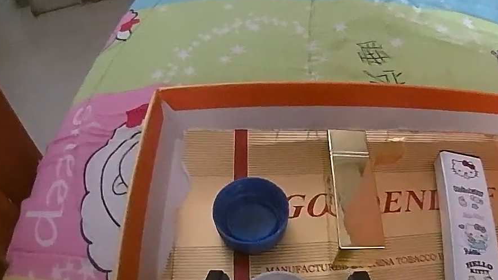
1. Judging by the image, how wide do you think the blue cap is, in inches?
1.2 inches
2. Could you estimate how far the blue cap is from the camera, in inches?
5.4 inches
